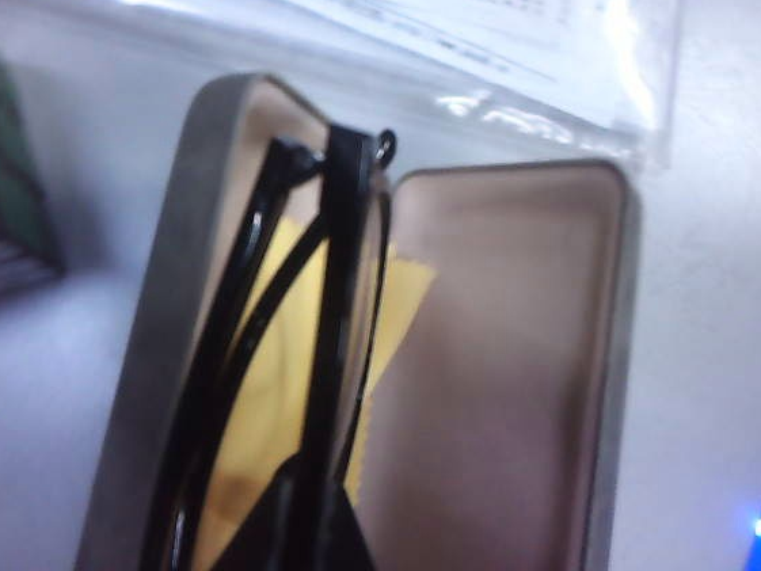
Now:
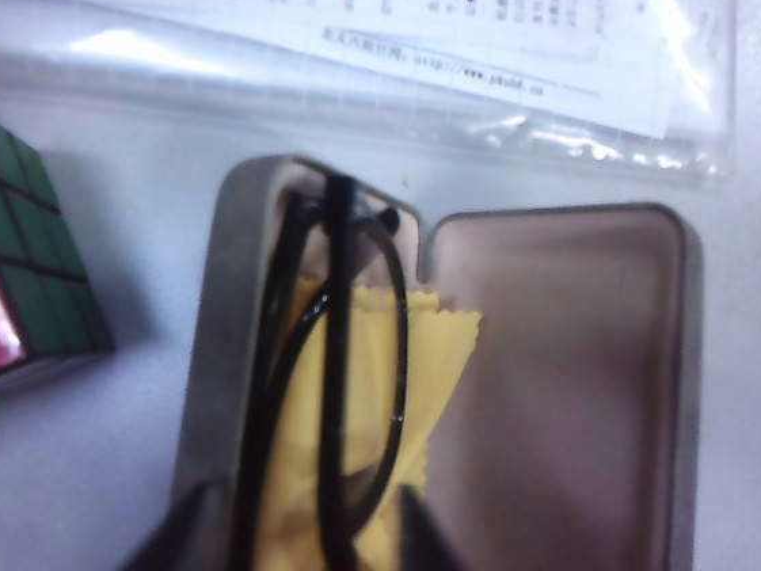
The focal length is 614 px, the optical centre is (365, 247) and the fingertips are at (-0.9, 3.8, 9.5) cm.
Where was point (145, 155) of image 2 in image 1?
[115, 81]
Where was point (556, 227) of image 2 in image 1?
[511, 183]
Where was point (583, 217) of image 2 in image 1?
[537, 173]
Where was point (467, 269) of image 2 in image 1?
[423, 225]
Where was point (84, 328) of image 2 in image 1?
[42, 237]
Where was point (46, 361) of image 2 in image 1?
[12, 248]
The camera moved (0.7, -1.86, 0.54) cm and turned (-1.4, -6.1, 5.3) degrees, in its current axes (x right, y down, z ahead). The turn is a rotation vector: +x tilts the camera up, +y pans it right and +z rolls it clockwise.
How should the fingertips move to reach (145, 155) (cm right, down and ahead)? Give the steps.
In image 1: (115, 81)
Lens distortion: small
Without the rotation = (115, 81) rotated by (1.4, 6.1, -5.3) degrees = (173, 92)
Parallax in y = 92 - 155 = -63 px
Pixels from centre = 92 - 247 = -155 px
Depth = (focal length * move down - pixels from centre * move ahead) / parallax = (614 * (-1.86) - (-155) * 0.54) / (-63) = (-1142.04 - (-83.7)) / (-63) = -1058.34 / (-63) = 16.8 cm
Right of the camera = (x - centre x) * depth / focal length = (145 - 365) * 16.8 / 614 = -6.0 cm
Down from the camera = (y - centre y) * depth / focal length = (155 - 247) * 16.8 / 614 = -2.5 cm
From the fingertips = (right, down, depth) - fingertips = (-6.0, -2.5, 16.8) - (-0.9, 3.8, 9.5) = (-5.1, -6.3, 7.3) cm
Would closing now pinch that exact spot? no
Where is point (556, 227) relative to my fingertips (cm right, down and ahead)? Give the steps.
In image 1: (511, 183)
Lens distortion: small
Without the rotation = (511, 183) rotated by (1.4, 6.1, -5.3) degrees = (575, 149)
Parallax in y = 149 - 227 = -78 px
Pixels from centre = 149 - 247 = -98 px
Depth = (focal length * move down - pixels from centre * move ahead) / parallax = (614 * (-1.86) - (-98) * 0.54) / (-78) = (-1142.04 - (-52.92)) / (-78) = -1089.12 / (-78) = 14.0 cm
Right of the camera = (x - centre x) * depth / focal length = (556 - 365) * 14.0 / 614 = 4.4 cm
Down from the camera = (y - centre y) * depth / focal length = (227 - 247) * 14.0 / 614 = -0.5 cm
From the fingertips = (right, down, depth) - fingertips = (4.4, -0.5, 14.0) - (-0.9, 3.8, 9.5) = (5.3, -4.3, 4.5) cm
Would closing now pinch that exact spot? no
